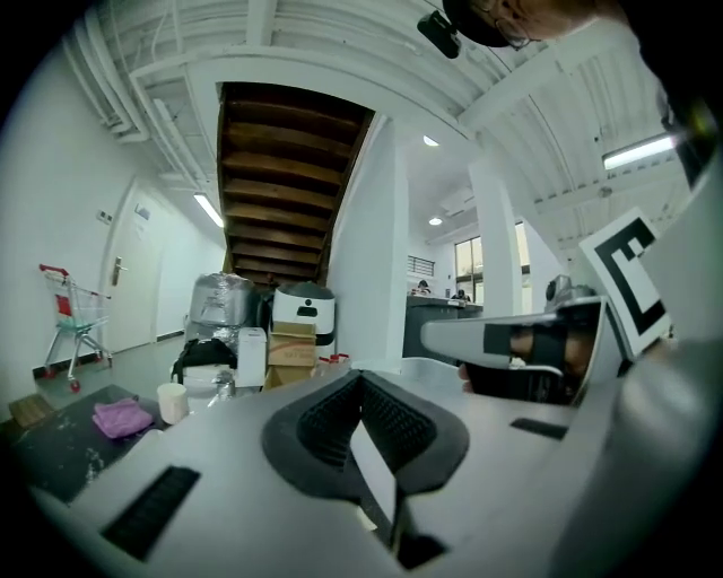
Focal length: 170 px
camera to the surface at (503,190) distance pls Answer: The camera is 1.05 meters from the surface at (503,190).
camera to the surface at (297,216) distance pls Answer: The camera is 1.77 meters from the surface at (297,216).
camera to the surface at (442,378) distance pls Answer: The camera is 0.41 meters from the surface at (442,378).
